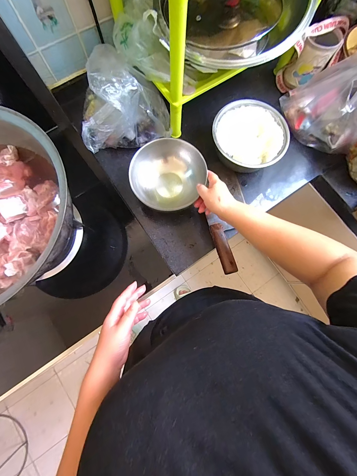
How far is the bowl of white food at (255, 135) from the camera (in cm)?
51.9
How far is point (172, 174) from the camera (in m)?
0.443
